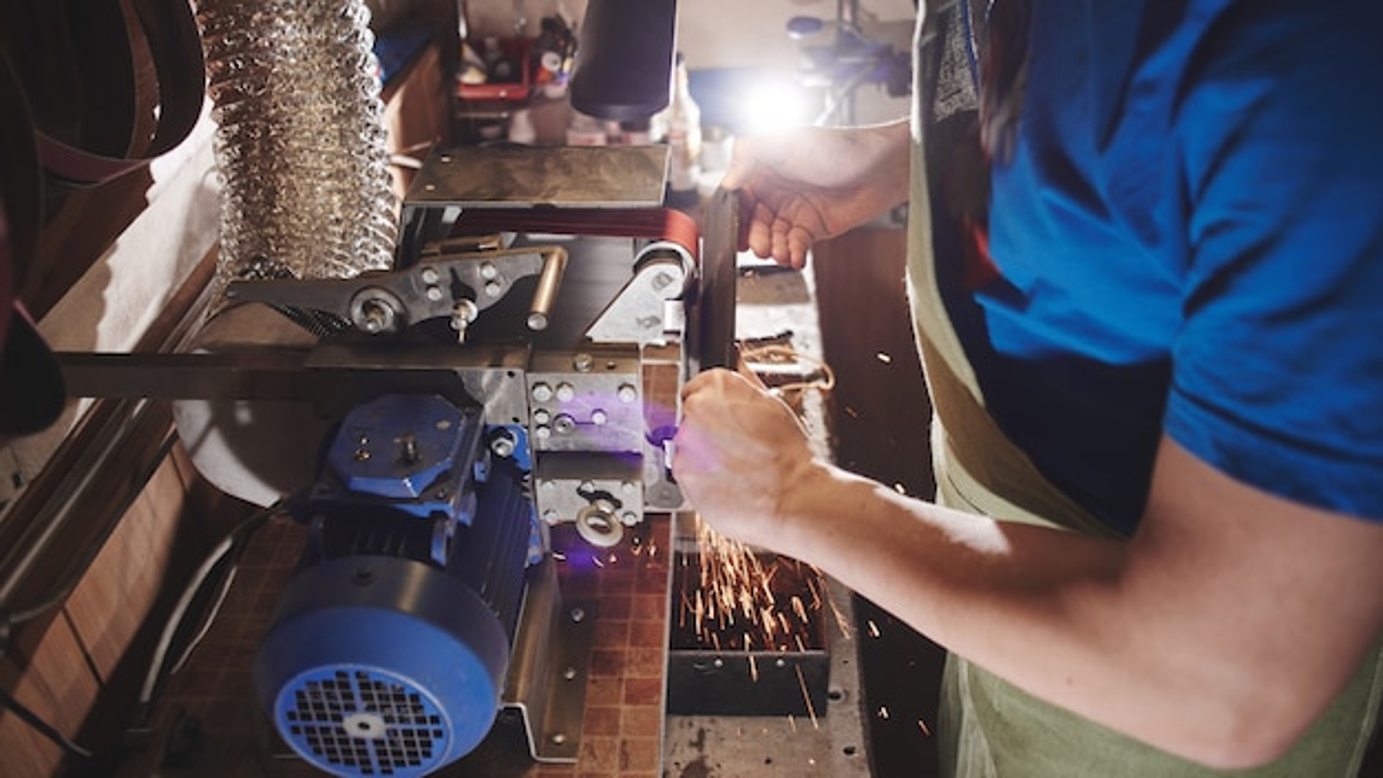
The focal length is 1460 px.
Report the longest visible dimension of the metal bracket at (416, 290). (Unit: m) Tell me briefly.
Answer:
It comes to about 0.28 meters.
Hey, how wide's the metal bracket at (416, 290), in m? Tell me briefly.
Answer:
0.05 meters wide.
How far is the abrasive sanding belt at (586, 224) away from the metal rod at (546, 288), in m? Tell me briefly.
Answer:
My estimate is 0.12 meters.
